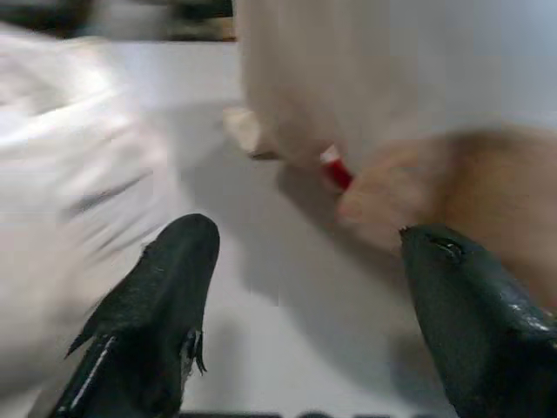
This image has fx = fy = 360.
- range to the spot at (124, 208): 23.1 centimetres
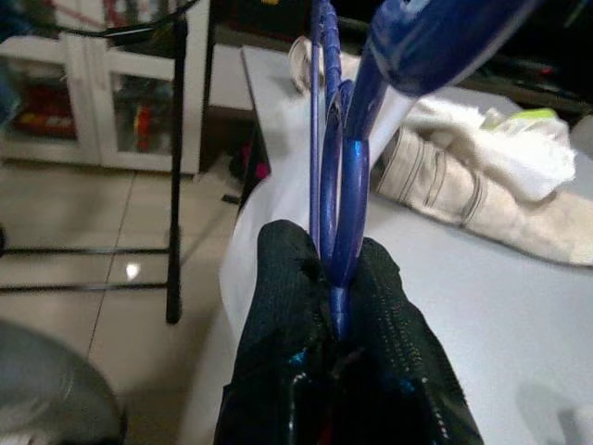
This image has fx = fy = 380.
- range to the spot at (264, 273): 7.4 centimetres
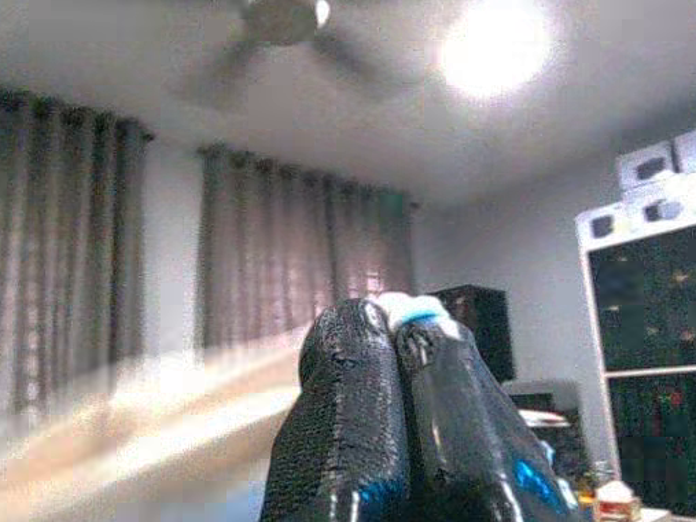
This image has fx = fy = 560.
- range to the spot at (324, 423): 6.3 centimetres
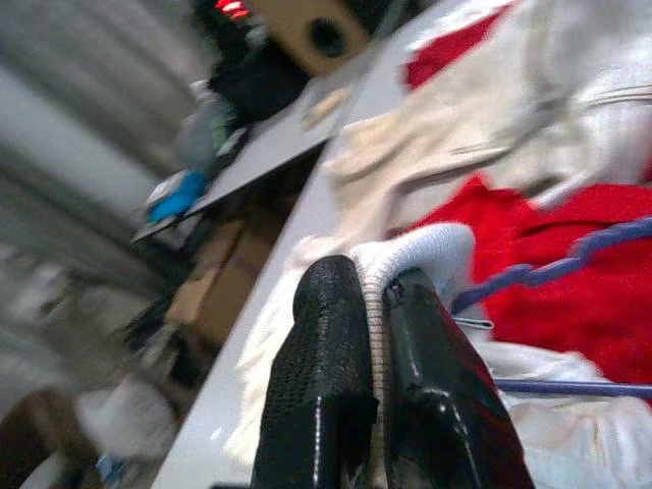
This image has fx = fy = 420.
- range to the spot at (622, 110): 30.7 centimetres
